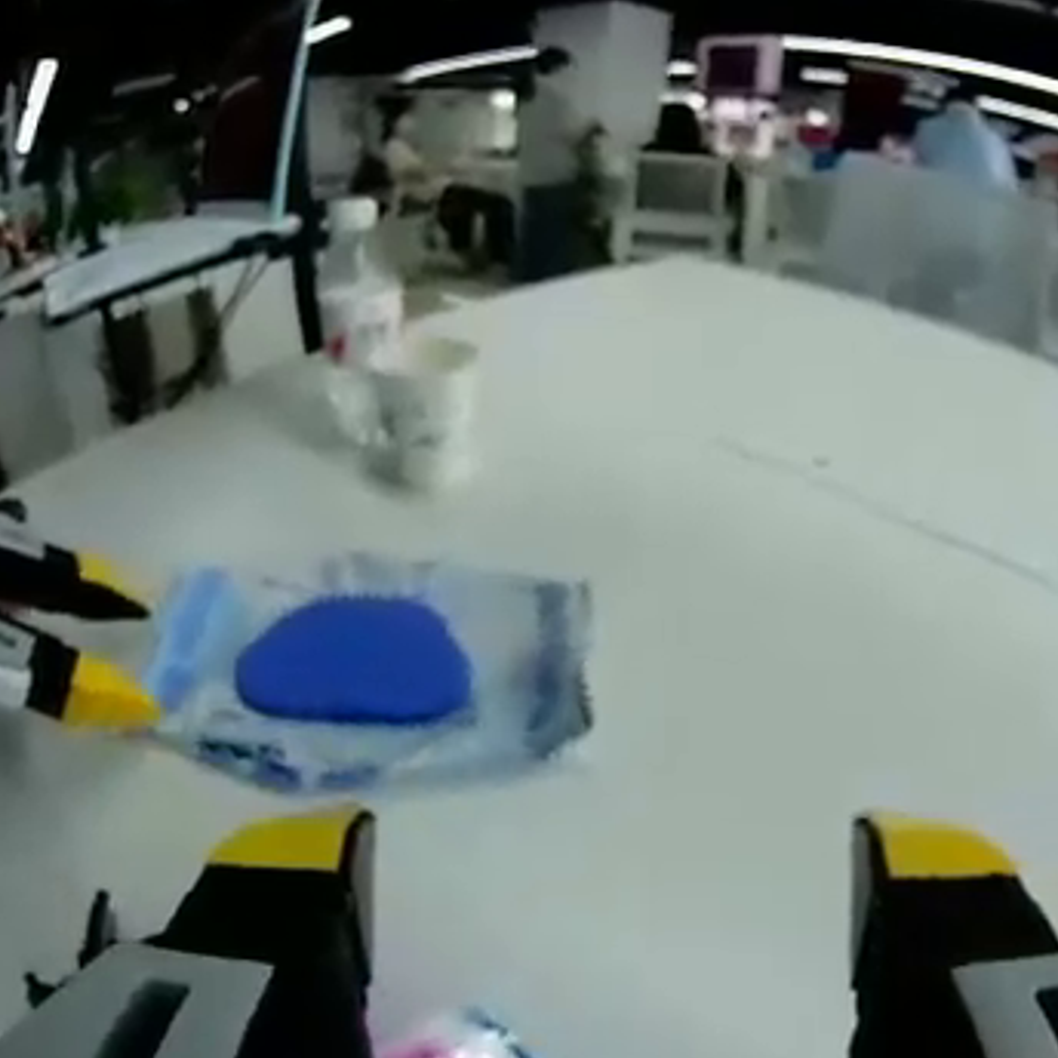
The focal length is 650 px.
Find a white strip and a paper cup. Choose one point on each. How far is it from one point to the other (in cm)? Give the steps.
White strip: at (998, 106), depth: about 389.1 cm
Paper cup: at (425, 376), depth: about 35.8 cm
Difference in the image plane: about 498.0 cm
Depth difference = 389.1 - 35.8 = 353.3 cm
Distance = sqrt(difference in the image plane^2 + depth difference^2) = sqrt(498.0^2 + 353.3^2) = 610.6 cm
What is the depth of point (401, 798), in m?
0.225
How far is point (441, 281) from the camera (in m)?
3.804
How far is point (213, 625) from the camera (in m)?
0.283
